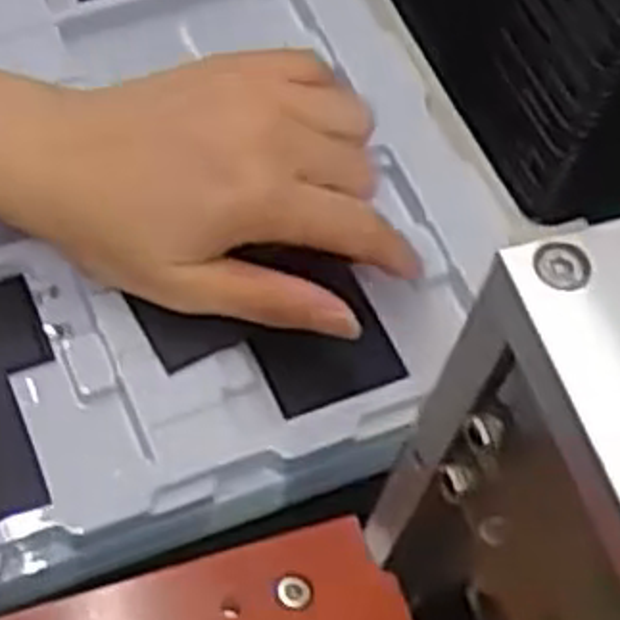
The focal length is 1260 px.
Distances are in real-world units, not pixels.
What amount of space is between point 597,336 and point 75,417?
0.821ft

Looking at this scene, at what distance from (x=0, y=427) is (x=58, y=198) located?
82 millimetres

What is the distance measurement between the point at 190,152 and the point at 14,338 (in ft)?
0.328

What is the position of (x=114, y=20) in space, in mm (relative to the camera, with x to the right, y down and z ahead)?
(-80, -118, 512)

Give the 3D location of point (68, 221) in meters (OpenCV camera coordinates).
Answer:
(-0.083, -0.030, 0.428)

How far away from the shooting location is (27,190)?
0.424 metres

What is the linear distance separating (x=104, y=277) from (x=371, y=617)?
16.7cm

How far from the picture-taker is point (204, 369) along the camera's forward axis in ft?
1.431

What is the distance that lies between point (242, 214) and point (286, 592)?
13.6 centimetres

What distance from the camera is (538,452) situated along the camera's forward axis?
25.0 cm

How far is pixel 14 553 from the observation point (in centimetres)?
39.9

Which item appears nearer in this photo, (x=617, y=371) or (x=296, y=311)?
(x=617, y=371)

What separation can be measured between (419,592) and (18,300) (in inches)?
7.84

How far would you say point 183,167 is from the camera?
1.344 feet

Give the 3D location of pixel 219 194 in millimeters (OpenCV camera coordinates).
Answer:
(-29, -37, 407)

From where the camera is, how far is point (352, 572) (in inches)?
13.07

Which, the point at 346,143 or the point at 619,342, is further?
the point at 346,143

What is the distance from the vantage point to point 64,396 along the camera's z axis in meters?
0.436

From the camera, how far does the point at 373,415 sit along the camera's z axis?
0.435m

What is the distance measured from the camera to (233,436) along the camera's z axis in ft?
1.385
